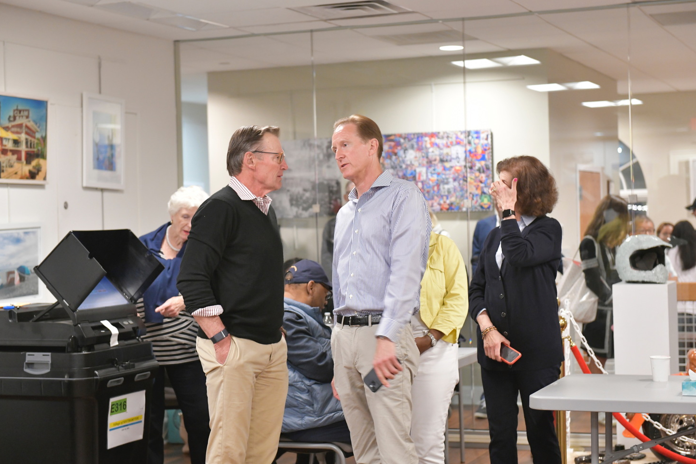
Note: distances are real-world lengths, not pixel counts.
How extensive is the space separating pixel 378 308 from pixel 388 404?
0.31 metres

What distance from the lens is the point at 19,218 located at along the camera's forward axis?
461 cm

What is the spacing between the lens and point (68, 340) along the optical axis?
10.3ft

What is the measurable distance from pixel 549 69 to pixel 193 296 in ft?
11.4

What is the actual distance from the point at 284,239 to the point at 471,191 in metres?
1.38

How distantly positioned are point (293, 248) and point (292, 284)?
225 cm

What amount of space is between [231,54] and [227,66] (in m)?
0.14

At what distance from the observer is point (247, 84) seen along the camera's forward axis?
594 centimetres

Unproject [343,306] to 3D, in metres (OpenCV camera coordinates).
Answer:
(-0.02, 0.25, 2.64)

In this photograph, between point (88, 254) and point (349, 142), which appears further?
point (88, 254)

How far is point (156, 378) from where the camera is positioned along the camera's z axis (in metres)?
3.88

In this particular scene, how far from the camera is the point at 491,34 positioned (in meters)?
5.26

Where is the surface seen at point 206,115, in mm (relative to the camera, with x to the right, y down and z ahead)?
(-1053, -867, 5986)

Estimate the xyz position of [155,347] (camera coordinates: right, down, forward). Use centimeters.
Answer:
(-91, 54, 379)

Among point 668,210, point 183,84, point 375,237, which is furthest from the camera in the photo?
point 183,84

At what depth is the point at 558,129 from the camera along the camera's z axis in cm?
518

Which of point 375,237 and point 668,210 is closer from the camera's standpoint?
point 375,237

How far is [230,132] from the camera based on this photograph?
19.5 feet

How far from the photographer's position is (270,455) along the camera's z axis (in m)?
2.86

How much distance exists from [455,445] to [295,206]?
1.99 m

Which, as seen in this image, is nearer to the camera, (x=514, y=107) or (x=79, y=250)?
(x=79, y=250)

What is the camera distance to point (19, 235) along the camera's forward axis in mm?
4566

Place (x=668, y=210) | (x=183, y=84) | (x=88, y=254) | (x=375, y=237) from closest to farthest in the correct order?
(x=375, y=237)
(x=88, y=254)
(x=668, y=210)
(x=183, y=84)
